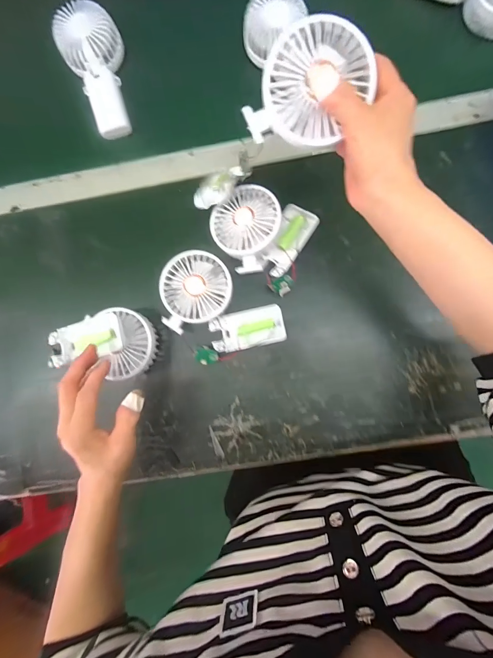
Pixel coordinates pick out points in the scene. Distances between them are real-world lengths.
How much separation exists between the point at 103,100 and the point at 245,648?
0.613 m

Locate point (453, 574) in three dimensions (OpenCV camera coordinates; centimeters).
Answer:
(12.8, 15.2, 19.0)

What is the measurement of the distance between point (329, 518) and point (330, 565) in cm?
3.4

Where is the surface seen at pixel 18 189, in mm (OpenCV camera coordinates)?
(-328, -200, 441)

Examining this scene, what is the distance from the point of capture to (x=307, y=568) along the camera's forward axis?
0.235 metres

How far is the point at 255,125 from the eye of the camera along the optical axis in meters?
0.265

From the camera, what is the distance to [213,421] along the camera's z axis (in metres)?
0.402

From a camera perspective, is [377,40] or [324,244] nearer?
[324,244]

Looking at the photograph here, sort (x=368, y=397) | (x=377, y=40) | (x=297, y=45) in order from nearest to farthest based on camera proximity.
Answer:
(x=297, y=45) < (x=368, y=397) < (x=377, y=40)

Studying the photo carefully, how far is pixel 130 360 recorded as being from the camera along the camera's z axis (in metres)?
0.374

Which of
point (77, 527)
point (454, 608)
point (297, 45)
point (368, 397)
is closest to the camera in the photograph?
point (454, 608)

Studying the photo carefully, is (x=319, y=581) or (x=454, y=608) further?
(x=319, y=581)

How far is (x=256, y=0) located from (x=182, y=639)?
27.37 inches

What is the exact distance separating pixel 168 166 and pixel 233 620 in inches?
20.02

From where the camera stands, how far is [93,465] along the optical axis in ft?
0.958

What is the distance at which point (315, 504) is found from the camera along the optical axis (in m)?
0.276

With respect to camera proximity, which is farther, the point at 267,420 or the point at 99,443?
the point at 267,420

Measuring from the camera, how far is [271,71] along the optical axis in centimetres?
24.0

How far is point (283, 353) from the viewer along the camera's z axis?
15.80 inches

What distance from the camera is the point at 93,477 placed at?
300 millimetres

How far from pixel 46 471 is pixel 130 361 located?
0.221 meters

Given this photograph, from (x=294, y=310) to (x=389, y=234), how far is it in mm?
155

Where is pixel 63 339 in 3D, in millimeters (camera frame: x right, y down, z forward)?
(-225, 13, 377)
